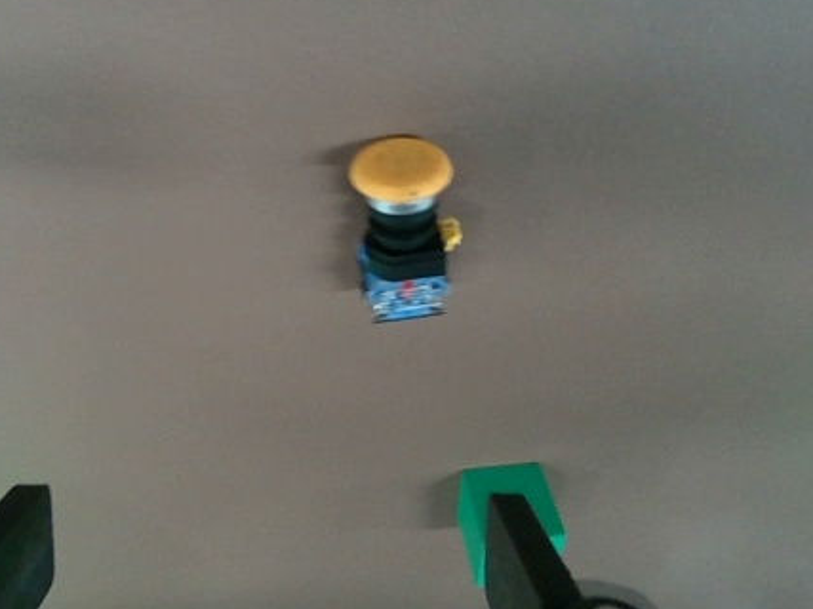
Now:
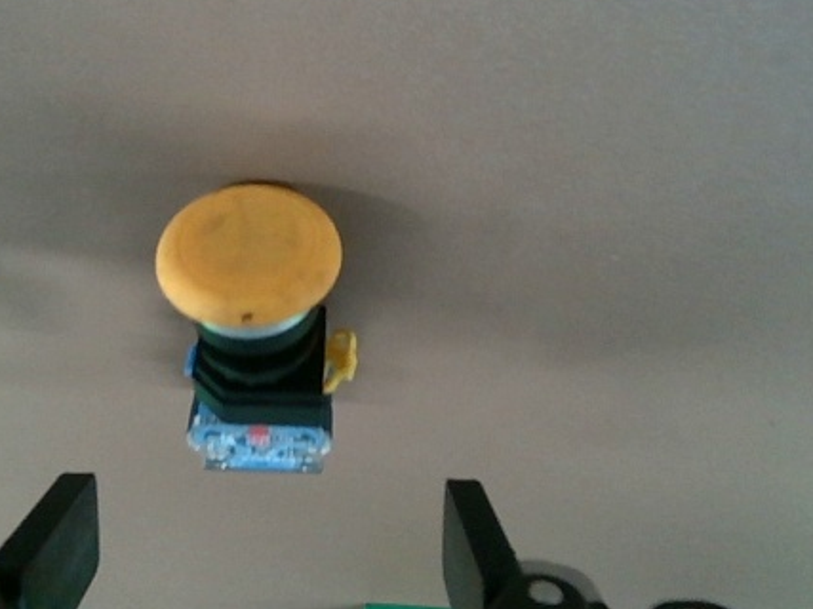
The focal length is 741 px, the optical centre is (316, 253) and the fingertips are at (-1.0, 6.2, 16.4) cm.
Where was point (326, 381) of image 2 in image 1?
[444, 245]
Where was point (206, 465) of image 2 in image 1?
[374, 319]
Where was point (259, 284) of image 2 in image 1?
[415, 179]
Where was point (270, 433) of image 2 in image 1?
[414, 286]
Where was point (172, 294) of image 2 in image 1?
[368, 191]
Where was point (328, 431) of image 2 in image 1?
[449, 276]
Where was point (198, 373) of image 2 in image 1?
[369, 251]
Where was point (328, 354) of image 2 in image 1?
[442, 231]
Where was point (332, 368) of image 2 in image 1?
[445, 238]
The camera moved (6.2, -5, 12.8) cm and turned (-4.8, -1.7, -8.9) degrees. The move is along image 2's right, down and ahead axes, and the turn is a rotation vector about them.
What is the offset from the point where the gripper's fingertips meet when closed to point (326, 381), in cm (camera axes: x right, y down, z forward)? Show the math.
In image 1: (444, 245)
Lens distortion: small
Without the rotation = (444, 245) rotated by (4.8, 1.7, 8.9) degrees = (472, 205)
Parallax in y = 205 − 381 = -176 px
Pixels from centre = 205 − 253 = -48 px
Depth = (focal length × move down − pixels from centre × move ahead) ÷ parallax = (741 × (-5) − (-48) × 12.8) ÷ (-176) = (-3705 − (-614.4)) ÷ (-176) = -3090.6 ÷ (-176) = 17.6 cm
Right of the camera = (x − centre x) × depth ÷ focal length = (326 − 316) × 17.6 ÷ 741 = 0.2 cm
Down from the camera = (y − centre y) × depth ÷ focal length = (381 − 253) × 17.6 ÷ 741 = 3.0 cm
Offset = (right, down, depth) − fingertips = (0.2, 3.0, 17.6) − (-1.0, 6.2, 16.4) = (1.2, -3.2, 1.2) cm
Would closing now pinch that exact spot? no
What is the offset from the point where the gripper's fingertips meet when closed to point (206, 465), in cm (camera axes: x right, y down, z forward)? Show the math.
In image 1: (374, 319)
Lens distortion: small
Without the rotation = (374, 319) rotated by (4.8, 1.7, 8.9) degrees = (390, 267)
Parallax in y = 267 − 465 = -198 px
Pixels from centre = 267 − 253 = 14 px
Depth = (focal length × move down − pixels from centre × move ahead) ÷ parallax = (741 × (-5) − 14 × 12.8) ÷ (-198) = (-3705 − 179.2) ÷ (-198) = -3884.2 ÷ (-198) = 19.6 cm
Right of the camera = (x − centre x) × depth ÷ focal length = (206 − 316) × 19.6 ÷ 741 = -2.9 cm
Down from the camera = (y − centre y) × depth ÷ focal length = (465 − 253) × 19.6 ÷ 741 = 5.6 cm
Offset = (right, down, depth) − fingertips = (-2.9, 5.6, 19.6) − (-1.0, 6.2, 16.4) = (-1.9, -0.6, 3.2) cm
Would closing now pinch that exact spot? no
